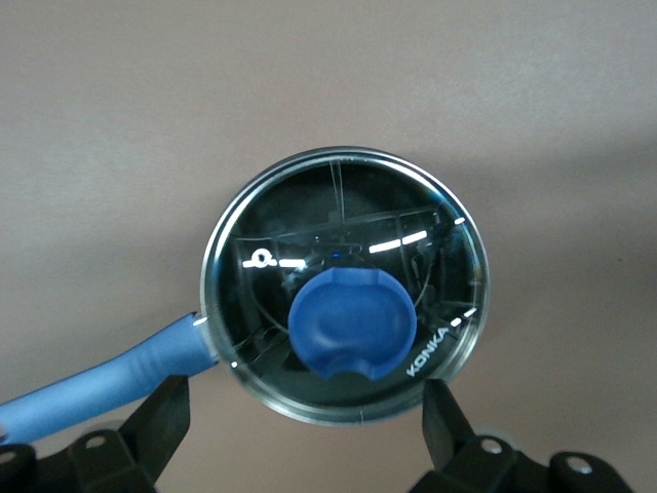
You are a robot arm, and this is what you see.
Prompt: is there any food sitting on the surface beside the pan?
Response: no, there isn't

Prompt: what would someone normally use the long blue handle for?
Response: it's for holding and lifting the pan without touching the hot part.

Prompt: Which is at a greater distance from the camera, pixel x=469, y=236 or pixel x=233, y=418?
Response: It would be pixel x=233, y=418.

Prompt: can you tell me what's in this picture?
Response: a blue-handled pan with a clear konka lid sits on a plain beige-grey surface, with black gripper fingers at the bottom edge.

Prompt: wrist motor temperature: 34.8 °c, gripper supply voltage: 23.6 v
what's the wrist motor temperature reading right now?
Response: 34.8 °c

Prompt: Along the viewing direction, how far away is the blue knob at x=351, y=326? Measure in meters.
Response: I'd estimate 0.193 m.

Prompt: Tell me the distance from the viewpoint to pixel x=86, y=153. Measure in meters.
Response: Close to 0.302 m.

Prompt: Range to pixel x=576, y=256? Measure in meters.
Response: That's 0.324 m.

